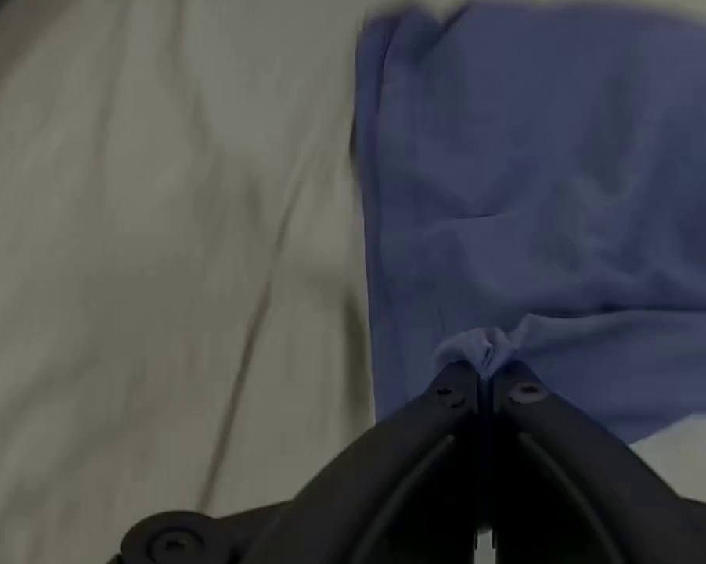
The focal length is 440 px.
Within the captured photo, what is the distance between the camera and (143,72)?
1.018ft

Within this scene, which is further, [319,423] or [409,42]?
[409,42]

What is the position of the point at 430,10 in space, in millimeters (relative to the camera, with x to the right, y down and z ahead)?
(54, -219, 310)

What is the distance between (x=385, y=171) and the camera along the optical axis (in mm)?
239

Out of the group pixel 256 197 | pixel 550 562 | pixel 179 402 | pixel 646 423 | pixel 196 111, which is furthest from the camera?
pixel 196 111

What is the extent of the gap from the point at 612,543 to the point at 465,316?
0.150 meters

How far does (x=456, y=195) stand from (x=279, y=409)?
13.7 centimetres

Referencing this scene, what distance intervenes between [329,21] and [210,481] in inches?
12.67

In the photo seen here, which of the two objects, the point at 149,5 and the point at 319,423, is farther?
the point at 149,5

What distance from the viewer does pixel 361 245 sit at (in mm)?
224

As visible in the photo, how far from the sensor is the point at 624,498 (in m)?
0.055

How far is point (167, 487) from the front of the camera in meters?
0.183

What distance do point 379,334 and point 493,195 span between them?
94 millimetres

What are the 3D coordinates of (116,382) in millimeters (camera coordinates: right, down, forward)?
(-119, 53, 206)

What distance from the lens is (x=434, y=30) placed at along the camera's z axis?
0.288 metres

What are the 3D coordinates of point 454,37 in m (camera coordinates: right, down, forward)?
(0.066, -0.172, 0.275)

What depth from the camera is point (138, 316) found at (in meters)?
0.220

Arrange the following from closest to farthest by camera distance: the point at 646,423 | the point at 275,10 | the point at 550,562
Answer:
the point at 550,562 < the point at 646,423 < the point at 275,10

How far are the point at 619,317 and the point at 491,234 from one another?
0.075 m

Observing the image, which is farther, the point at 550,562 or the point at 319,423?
the point at 319,423

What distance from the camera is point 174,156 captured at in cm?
26.4

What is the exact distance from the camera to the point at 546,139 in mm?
231

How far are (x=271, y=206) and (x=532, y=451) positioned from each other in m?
0.195
